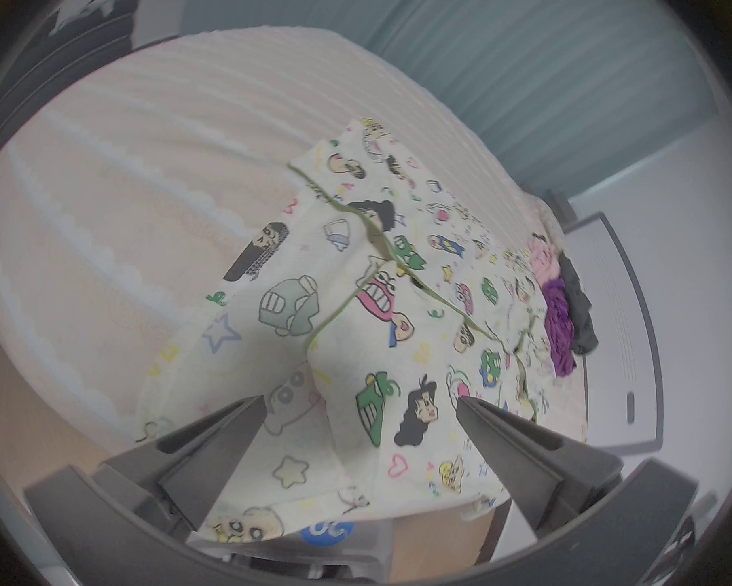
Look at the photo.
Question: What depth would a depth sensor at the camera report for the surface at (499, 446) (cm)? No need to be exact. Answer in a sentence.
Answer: It's about 5 centimetres away.

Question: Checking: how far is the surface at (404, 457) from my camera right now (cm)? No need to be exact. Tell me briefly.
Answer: About 14 centimetres from the camera.

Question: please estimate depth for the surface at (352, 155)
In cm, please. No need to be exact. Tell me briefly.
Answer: About 23 centimetres from the camera.

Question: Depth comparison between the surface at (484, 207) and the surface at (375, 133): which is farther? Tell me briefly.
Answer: Probably the surface at (484, 207).

